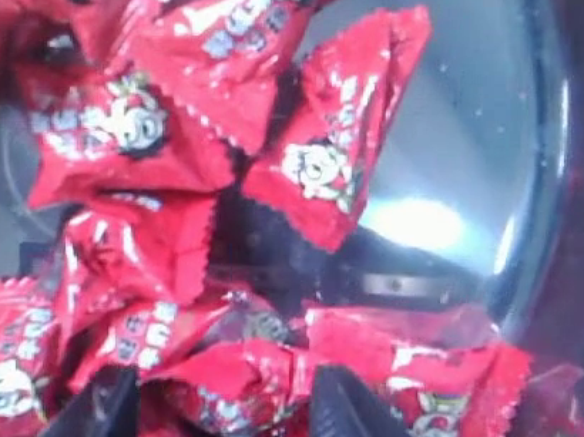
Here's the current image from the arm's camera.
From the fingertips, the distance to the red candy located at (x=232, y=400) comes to 0.009 m.
